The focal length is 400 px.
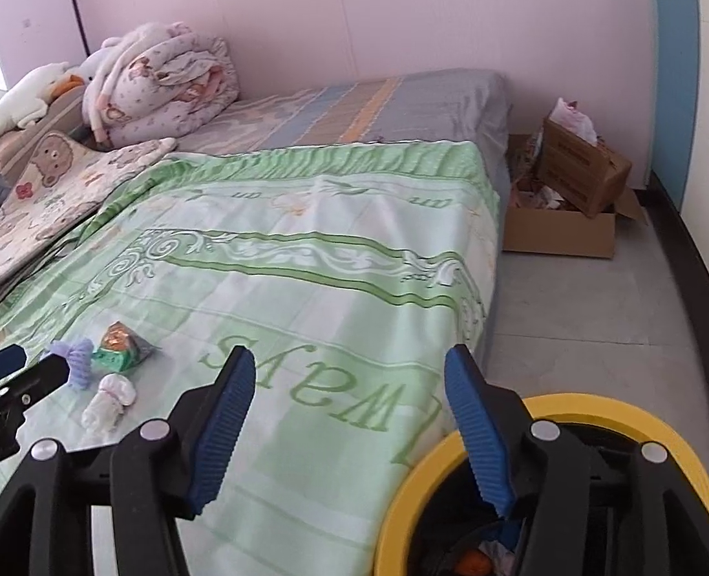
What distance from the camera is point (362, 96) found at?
123.4 centimetres

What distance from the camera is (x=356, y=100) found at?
3.946 ft

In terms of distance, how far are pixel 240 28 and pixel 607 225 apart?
171.8cm

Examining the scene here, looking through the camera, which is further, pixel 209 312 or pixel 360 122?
pixel 360 122

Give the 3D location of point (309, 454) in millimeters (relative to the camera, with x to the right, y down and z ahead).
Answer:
(-37, 140, 312)

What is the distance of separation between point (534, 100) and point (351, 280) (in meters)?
1.264

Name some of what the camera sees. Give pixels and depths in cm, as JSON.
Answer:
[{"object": "yellow-rimmed bin", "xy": [413, 510], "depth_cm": 26.0}]

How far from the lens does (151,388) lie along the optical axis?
0.383 metres

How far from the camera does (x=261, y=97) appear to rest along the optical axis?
1.626 m

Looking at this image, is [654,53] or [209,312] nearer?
[209,312]

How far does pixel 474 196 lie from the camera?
0.592 meters

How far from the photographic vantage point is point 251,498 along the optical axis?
0.913ft

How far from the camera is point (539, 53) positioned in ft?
3.754

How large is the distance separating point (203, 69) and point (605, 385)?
1.795 m

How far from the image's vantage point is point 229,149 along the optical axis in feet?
3.498

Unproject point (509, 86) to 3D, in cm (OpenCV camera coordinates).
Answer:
(59.2, -74.5, 127.6)

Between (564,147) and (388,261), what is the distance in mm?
957

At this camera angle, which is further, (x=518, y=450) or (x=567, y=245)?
(x=567, y=245)
